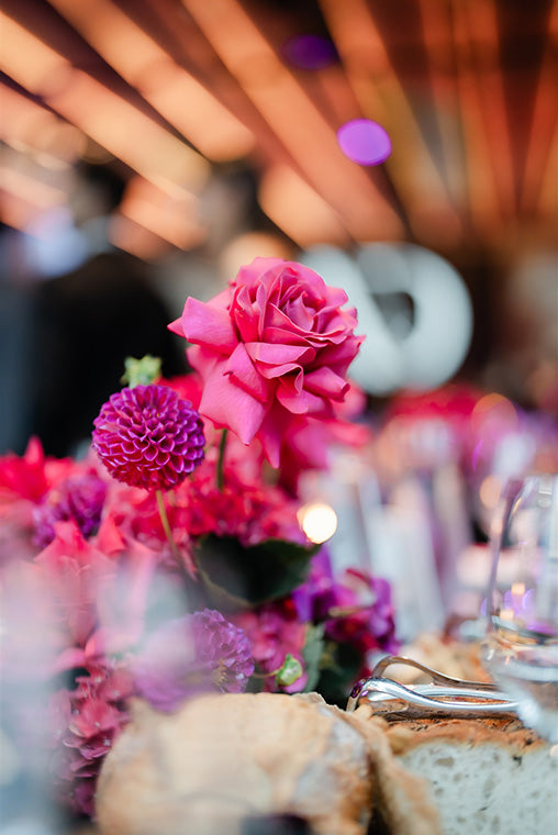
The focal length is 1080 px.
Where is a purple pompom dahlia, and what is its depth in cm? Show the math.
Pixel: (192, 659)
Edge pixels: (134, 680), (247, 639)
Size in the image = √((247 − 134)² + (680 − 639)²) = 120 px
Physical size ≈ 5.9 cm
Distance from the camera = focal length × physical size / size in the image = 1080 × 5.9 / 120 = 53.1 cm
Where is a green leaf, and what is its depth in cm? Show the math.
Pixel: (250, 569)
Edge pixels: (199, 571), (309, 567)
Size in the image = √((309 − 199)² + (571 − 567)²) = 110 px
Physical size ≈ 6.1 cm
Distance from the camera = focal length × physical size / size in the image = 1080 × 6.1 / 110 = 59.9 cm
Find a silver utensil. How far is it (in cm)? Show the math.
Pixel: (428, 694)
Edge pixels: (356, 686), (516, 703)
Size in the image = √((516 − 356)² + (703 − 686)²) = 161 px
Physical size ≈ 8.1 cm
Distance from the camera = focal length × physical size / size in the image = 1080 × 8.1 / 161 = 54.3 cm
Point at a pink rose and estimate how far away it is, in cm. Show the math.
Pixel: (270, 351)
Edge pixels: (233, 430), (308, 267)
Size in the image = √((308 − 233)² + (430 − 267)²) = 179 px
Physical size ≈ 9.4 cm
Distance from the camera = focal length × physical size / size in the image = 1080 × 9.4 / 179 = 56.7 cm
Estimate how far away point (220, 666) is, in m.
0.53
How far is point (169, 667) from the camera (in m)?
0.52
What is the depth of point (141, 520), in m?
0.60
